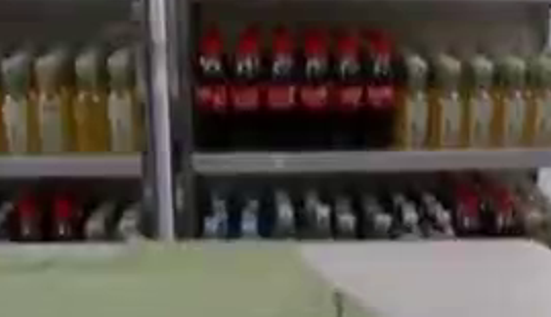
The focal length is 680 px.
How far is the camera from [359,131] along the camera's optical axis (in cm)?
149.9

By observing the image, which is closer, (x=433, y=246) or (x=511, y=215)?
(x=433, y=246)

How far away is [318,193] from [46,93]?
2.117 feet

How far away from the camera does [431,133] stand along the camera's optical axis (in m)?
1.490

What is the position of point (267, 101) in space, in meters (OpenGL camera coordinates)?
(-0.015, 0.118, -1.465)

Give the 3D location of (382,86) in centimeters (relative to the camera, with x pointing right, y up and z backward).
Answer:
(22.9, 15.0, -146.9)

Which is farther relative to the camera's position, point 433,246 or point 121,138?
point 121,138

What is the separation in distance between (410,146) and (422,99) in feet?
0.341

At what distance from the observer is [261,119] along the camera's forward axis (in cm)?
148.2

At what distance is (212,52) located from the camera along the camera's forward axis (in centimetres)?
144.6

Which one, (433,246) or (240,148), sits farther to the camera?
(240,148)

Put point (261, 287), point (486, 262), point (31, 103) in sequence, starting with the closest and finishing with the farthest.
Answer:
point (261, 287) → point (486, 262) → point (31, 103)

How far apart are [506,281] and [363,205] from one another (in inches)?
37.81

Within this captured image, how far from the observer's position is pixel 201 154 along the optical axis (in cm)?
144.6

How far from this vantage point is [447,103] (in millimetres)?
1464

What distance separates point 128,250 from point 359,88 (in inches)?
33.85

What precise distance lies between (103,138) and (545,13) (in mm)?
1160

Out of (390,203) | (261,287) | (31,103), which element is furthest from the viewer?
(390,203)

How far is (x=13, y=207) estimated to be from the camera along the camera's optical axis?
1580 millimetres

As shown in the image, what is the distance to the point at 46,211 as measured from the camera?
152.6cm

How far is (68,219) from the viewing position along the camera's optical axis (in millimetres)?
1490

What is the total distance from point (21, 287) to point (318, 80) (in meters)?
0.945

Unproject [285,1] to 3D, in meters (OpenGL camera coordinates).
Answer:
(0.028, 0.373, -1.684)
